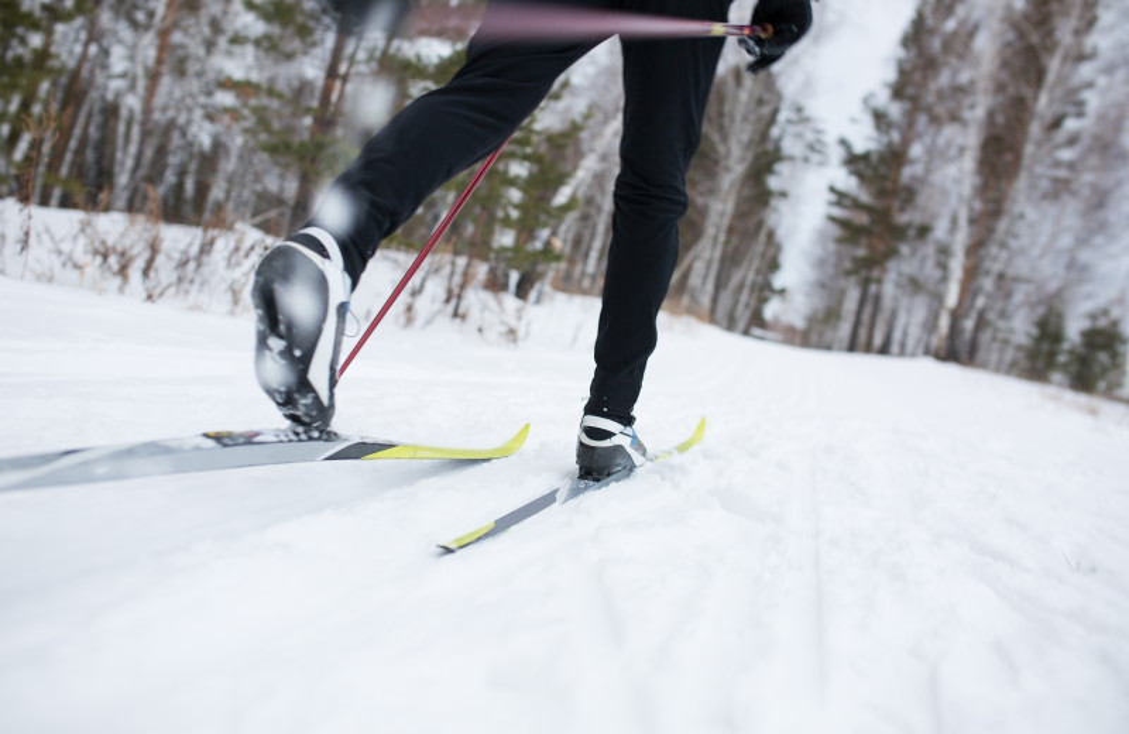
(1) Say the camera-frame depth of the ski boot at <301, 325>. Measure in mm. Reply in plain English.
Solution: The ski boot at <301, 325> has a depth from the camera of 920 millimeters.
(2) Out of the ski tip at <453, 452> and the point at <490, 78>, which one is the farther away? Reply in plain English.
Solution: Comparing how far the ski tip at <453, 452> and the point at <490, 78> are from the camera, the farther is the ski tip at <453, 452>.
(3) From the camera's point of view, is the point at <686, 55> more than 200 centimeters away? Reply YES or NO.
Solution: NO
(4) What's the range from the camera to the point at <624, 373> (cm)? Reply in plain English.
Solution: Along the camera's viewing axis, the point at <624, 373> is 132.3 centimeters out.
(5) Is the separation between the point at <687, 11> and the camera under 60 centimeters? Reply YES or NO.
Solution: NO
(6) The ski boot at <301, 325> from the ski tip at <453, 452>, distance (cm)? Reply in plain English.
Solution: The distance of the ski boot at <301, 325> from the ski tip at <453, 452> is about 45.0 centimeters.
